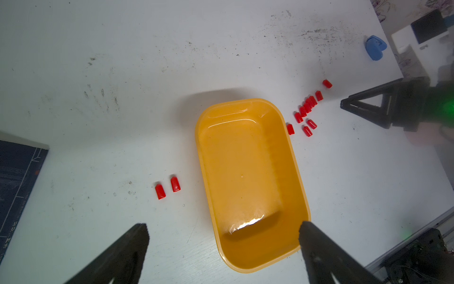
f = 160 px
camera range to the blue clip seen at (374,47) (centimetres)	47.3
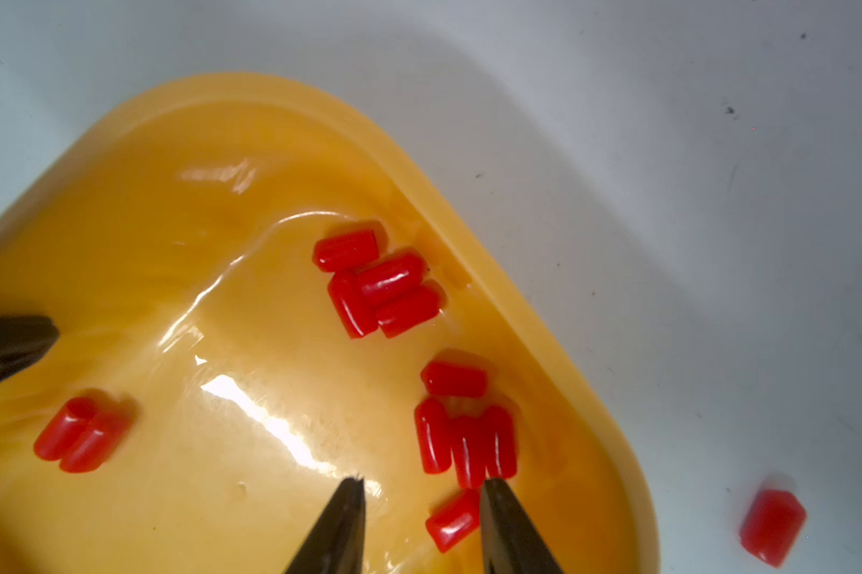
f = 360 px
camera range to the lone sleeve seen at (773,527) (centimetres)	13.1
